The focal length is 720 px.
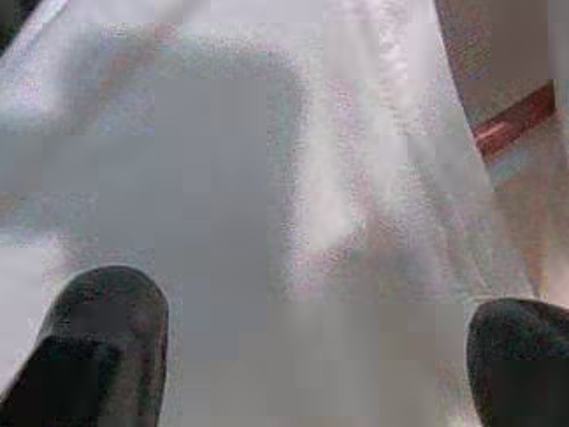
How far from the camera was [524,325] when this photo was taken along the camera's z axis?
87 millimetres

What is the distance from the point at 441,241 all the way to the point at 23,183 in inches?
3.81

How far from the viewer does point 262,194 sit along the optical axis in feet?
0.536

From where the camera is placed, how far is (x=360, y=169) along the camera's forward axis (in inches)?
6.59

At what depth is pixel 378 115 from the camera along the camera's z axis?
0.164 m

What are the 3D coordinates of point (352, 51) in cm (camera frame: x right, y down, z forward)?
(1.5, -3.5, 15.9)

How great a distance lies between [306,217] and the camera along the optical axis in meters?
0.168

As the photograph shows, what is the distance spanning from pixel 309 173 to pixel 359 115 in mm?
17

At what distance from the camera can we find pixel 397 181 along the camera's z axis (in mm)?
168

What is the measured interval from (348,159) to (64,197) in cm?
6.5

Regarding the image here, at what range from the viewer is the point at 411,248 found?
17.2cm

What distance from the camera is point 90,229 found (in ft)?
0.483

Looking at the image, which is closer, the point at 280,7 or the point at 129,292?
the point at 129,292

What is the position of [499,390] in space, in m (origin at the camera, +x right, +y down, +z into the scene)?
(0.027, 0.022, 0.088)

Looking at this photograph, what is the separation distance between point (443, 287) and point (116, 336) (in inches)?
4.54

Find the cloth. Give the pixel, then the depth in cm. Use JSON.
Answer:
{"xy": [287, 169], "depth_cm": 16.4}
